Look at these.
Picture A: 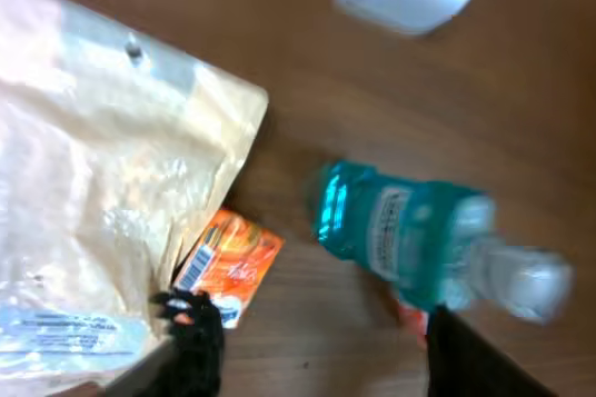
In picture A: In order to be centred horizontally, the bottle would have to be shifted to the left.
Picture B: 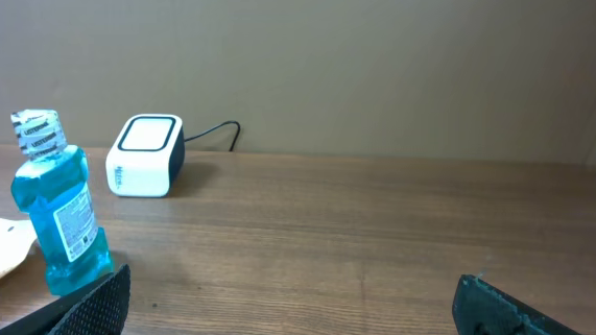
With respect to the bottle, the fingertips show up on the right side of the frame.
